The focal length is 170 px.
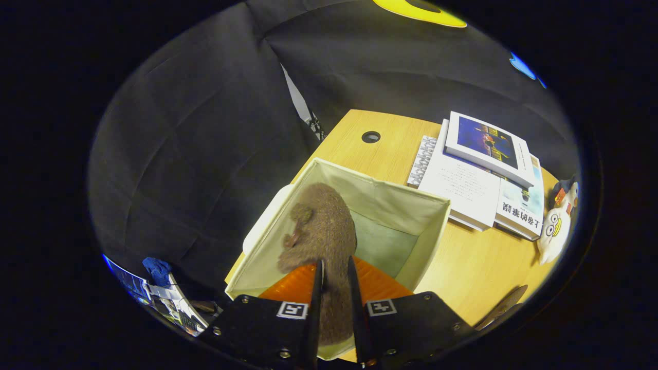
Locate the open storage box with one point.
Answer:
(426,241)

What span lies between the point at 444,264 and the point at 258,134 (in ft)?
2.513

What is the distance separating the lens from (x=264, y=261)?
20.4 centimetres

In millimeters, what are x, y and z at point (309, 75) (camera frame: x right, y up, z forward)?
(-96, 507, 505)

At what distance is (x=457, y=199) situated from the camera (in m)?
0.225

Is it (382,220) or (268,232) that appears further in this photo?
(382,220)

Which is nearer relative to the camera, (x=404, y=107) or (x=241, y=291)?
(x=241, y=291)

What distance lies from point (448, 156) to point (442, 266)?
0.811 feet

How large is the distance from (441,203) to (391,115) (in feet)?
1.590

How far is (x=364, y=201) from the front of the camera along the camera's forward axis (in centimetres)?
26.6

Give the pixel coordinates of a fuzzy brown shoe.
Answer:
(321,231)

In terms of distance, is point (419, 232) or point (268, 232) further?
point (419, 232)

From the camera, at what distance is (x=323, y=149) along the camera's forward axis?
490mm

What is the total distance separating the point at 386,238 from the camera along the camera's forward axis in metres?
0.286

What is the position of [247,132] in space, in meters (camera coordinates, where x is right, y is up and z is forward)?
(-0.343, 0.249, 0.561)

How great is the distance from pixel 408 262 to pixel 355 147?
14.27 inches

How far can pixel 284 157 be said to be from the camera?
771 millimetres

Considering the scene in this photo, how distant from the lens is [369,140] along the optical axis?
1.515 ft

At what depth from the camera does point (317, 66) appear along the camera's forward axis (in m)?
0.446
